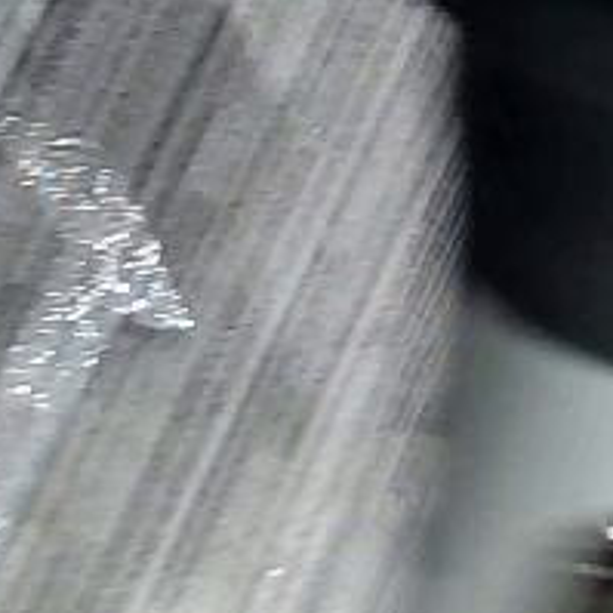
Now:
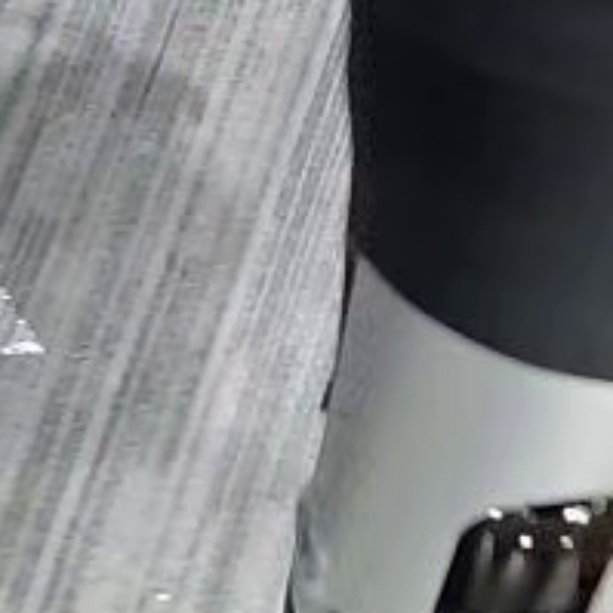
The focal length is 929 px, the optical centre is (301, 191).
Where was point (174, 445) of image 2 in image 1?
[301, 430]
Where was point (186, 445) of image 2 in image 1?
[312, 431]
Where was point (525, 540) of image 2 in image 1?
on the gripper
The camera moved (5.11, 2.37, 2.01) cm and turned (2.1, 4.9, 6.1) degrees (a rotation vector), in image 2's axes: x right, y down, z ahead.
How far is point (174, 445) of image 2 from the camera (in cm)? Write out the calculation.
In image 1: (301, 430)
Lens distortion: small
With the camera's turn undone = (301, 430) rotated by (-2.1, -4.9, -6.1) degrees = (249, 470)
Shift in x = 249 - 174 = 75 px
Pixels from centre = 249 - 301 = -52 px
Depth = (focal length * move right - pixels from centre * move ahead) / shift = (929 * 5.11 - (-52) * 2.01) / 75 = (4747.19 - (-104.52)) / 75 = 4851.71 / 75 = 64.7 cm
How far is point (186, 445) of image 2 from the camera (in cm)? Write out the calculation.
In image 1: (312, 431)
Lens distortion: small
With the camera's turn undone = (312, 431) rotated by (-2.1, -4.9, -6.1) degrees = (260, 470)
Shift in x = 260 - 186 = 74 px
Pixels from centre = 260 - 301 = -41 px
Depth = (focal length * move right - pixels from centre * move ahead) / shift = (929 * 5.11 - (-41) * 2.01) / 74 = (4747.19 - (-82.41)) / 74 = 4829.6 / 74 = 65.3 cm
